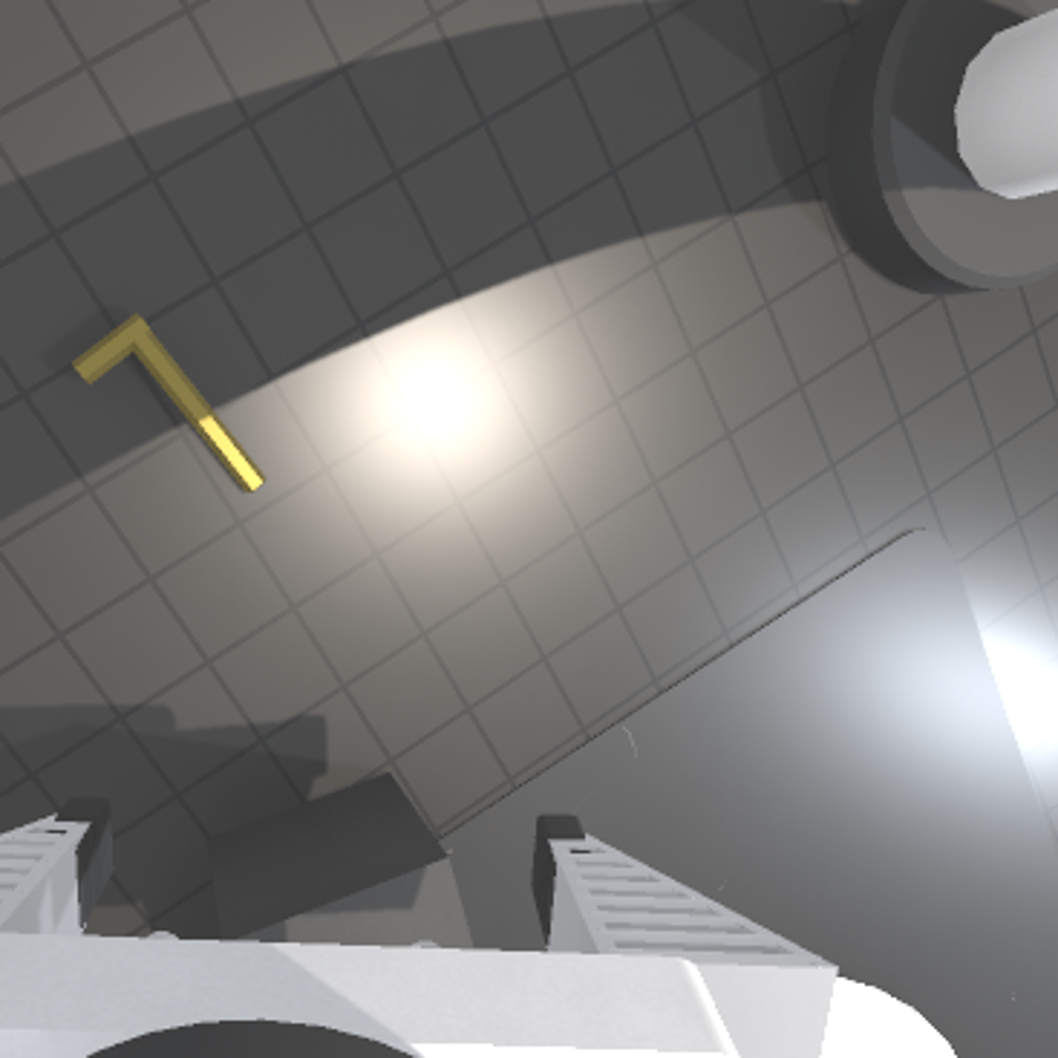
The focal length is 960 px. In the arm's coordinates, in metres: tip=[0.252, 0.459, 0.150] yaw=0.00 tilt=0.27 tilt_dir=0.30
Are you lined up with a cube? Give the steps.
Cube: pixel (338, 874)
Spot straight below the gripper: (268, 715)
Offset right in the image ≈ 0.011 m
Offset up in the image ≈ -0.026 m
Image right, in the arm's axes = (cos(yaw), sin(yaw)) = (cos(0.00), sin(0.00)) = (1.000, 0.000)
Image up, in the arm's axes = (-sin(yaw), cos(yaw)) = (0.000, 1.000)
Move = offset right * image right + offset up * image up = 0.011 * (1.000, 0.000) + (-0.026) * (0.000, 1.000) = (0.011, -0.026) m
Goal = tip + move = (0.252, 0.459) + (0.011, -0.026) = (0.263, 0.433) m
Length of the move = sqrt(0.011^2 + (-0.026)^2) = 0.028 m
Lined up (within 0.02 m)? 0.028 >= 0.02, so no
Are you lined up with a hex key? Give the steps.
Hex key: pixel (174, 387)
Spot straight below the gripper: (268, 715)
Offset right in the image ≈ -0.025 m
Offset up in the image ≈ 0.085 m
Image right, in the arm's axes = (cos(yaw), sin(yaw)) = (cos(0.00), sin(0.00)) = (1.000, 0.000)
Image up, in the arm's axes = (-sin(yaw), cos(yaw)) = (0.000, 1.000)
Move = offset right * image right + offset up * image up = -0.025 * (1.000, 0.000) + 0.085 * (0.000, 1.000) = (-0.025, 0.085) m
Goal = tip + move = (0.252, 0.459) + (-0.025, 0.085) = (0.227, 0.544) m
Length of the move = sqrt((-0.025)^2 + 0.085^2) = 0.089 m
Lined up (within 0.02 m)? 0.089 >= 0.02, so no
